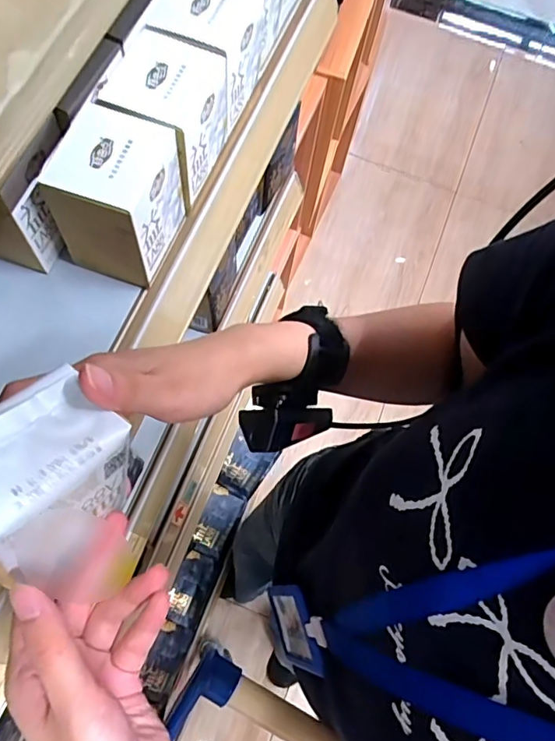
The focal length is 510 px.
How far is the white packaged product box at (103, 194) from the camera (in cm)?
34.9
